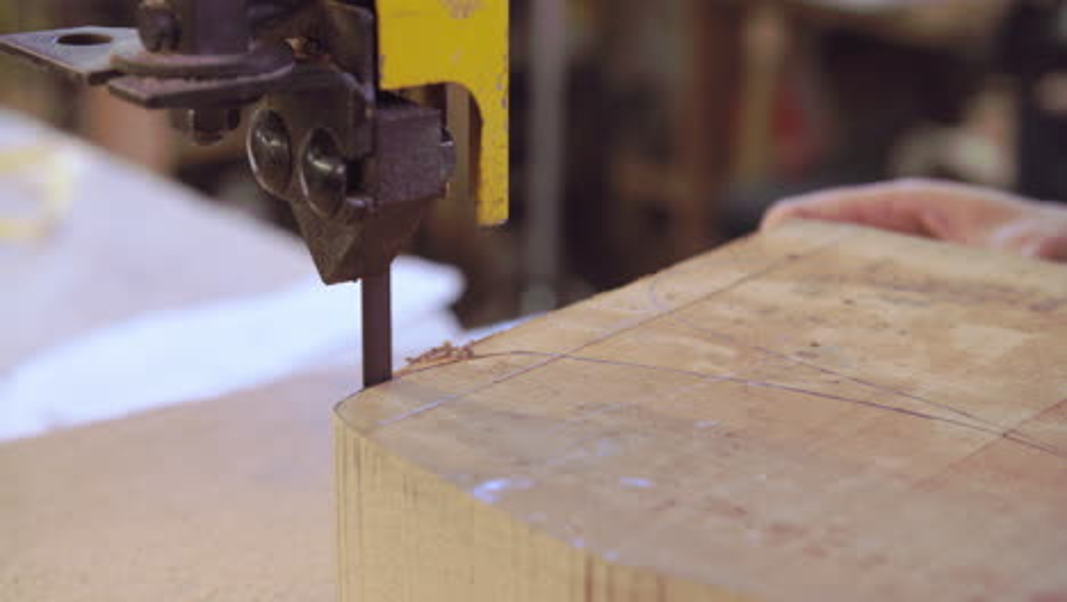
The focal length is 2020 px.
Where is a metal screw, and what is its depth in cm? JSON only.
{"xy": [324, 174], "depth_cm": 32.4}
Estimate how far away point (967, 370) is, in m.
0.350
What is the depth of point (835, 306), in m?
0.380
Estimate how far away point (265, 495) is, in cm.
39.7
